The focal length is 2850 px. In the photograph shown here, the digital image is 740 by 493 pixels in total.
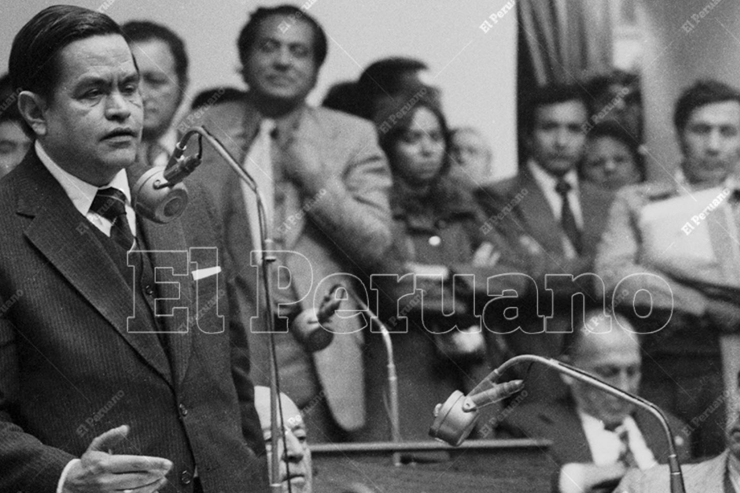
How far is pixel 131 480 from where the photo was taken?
426 centimetres

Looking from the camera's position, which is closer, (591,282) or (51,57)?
(51,57)

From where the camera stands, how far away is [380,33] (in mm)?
9771

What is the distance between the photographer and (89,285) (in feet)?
15.4

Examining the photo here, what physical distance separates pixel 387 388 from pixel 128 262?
16.1ft

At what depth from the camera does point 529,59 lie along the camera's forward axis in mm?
10035

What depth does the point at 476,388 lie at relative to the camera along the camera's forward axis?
5822 mm

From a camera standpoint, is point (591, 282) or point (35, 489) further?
point (591, 282)

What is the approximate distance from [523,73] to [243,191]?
46.2 inches

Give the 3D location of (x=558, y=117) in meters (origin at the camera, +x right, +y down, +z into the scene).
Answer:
(0.67, -0.46, 10.10)

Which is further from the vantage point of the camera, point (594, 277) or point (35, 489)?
point (594, 277)

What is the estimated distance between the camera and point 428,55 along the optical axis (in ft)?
32.1

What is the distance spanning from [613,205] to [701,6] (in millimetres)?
794

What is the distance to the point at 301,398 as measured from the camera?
9.56 m

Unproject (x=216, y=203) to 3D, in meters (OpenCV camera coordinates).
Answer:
(-0.50, -0.14, 9.34)

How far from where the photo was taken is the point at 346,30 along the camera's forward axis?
31.9 feet

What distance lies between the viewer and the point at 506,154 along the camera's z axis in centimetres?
1000

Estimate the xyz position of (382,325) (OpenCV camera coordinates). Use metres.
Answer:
(0.04, 0.27, 9.70)

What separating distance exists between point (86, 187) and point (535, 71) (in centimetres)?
531

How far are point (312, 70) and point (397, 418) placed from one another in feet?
4.02

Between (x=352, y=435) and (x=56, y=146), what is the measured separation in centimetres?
480
